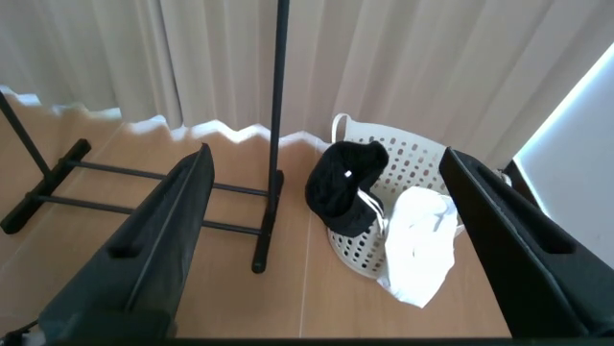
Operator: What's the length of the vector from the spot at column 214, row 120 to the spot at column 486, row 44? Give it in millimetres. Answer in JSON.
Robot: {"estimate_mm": 1069}
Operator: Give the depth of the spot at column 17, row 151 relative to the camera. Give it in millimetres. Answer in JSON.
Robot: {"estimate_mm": 1147}
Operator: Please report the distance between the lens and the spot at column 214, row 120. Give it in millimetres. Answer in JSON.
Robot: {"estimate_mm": 1356}
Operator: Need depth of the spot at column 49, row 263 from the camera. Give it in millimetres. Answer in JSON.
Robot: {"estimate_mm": 888}
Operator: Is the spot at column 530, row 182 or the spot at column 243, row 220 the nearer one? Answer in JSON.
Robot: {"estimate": "spot at column 243, row 220"}
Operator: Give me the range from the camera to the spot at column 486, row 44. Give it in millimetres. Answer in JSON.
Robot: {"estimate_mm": 1025}
